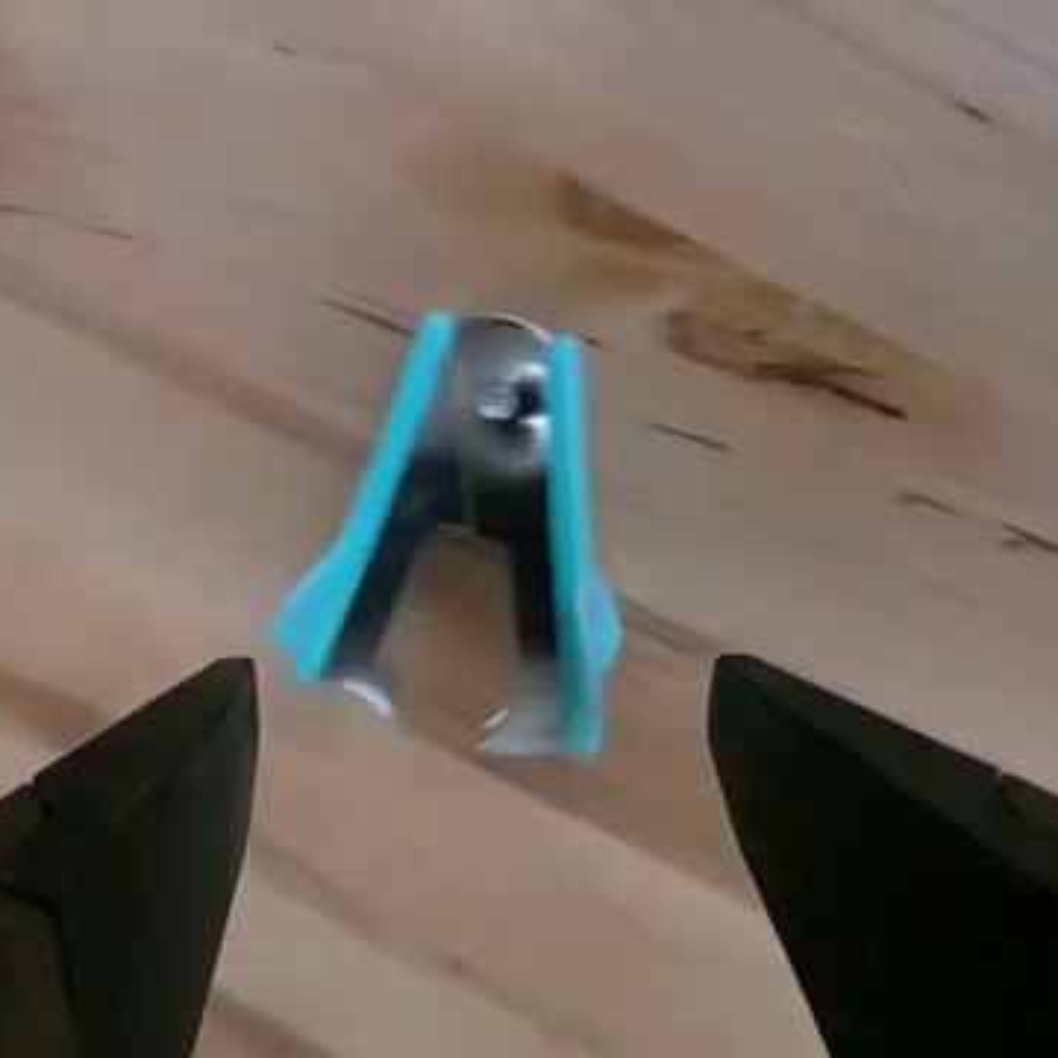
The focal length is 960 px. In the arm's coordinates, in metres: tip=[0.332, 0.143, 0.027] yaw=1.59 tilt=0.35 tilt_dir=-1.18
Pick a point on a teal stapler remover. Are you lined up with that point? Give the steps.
Teal stapler remover: at (462, 515)
Going straight down, the gripper lands at: (555, 564)
Offset right in the picture ≈ -0.014 m
Offset up in the picture ≈ 0.005 m
Picture right, in the arm's axes = (cos(yaw), sin(yaw)) = (cos(1.59), sin(1.59)) = (-0.019, 1.000)
Picture up, in the arm's axes = (-sin(yaw), cos(yaw)) = (-1.000, -0.019)
Move = offset right · picture right + offset up · picture up = -0.014 · (-0.019, 1.000) + 0.005 · (-1.000, -0.019) = (-0.005, -0.014) m
Goal = tip + move = (0.332, 0.143) + (-0.005, -0.014) = (0.327, 0.129) m
Distance to move = √((-0.005)² + (-0.014)²) = 0.015 m
Lined up (within 0.02 m)? 0.015 < 0.02, so yes
